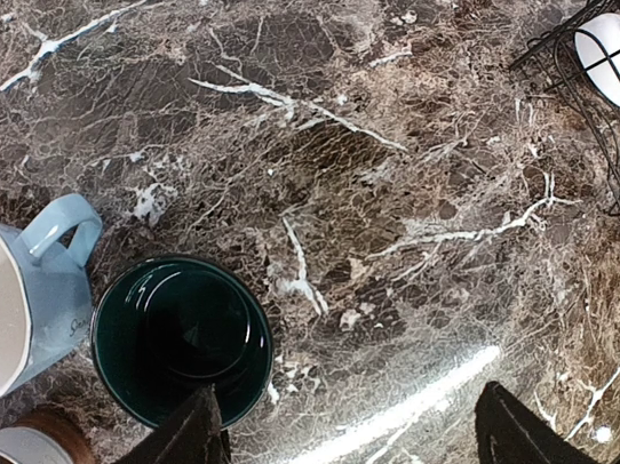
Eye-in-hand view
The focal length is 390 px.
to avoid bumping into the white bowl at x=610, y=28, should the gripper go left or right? left
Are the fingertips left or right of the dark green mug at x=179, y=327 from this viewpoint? right
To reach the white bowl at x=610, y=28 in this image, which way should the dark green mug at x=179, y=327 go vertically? up
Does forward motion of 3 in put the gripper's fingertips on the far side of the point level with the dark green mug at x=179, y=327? no
